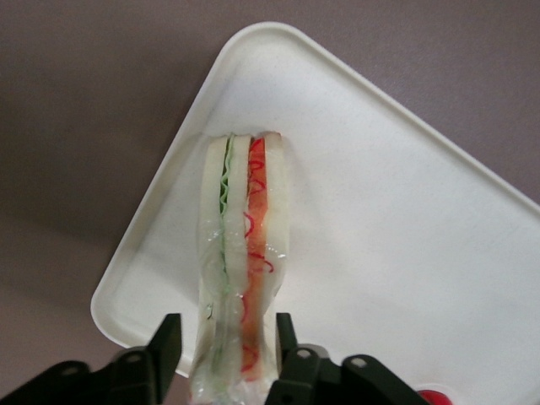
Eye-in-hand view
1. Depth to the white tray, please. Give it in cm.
23.7 centimetres.
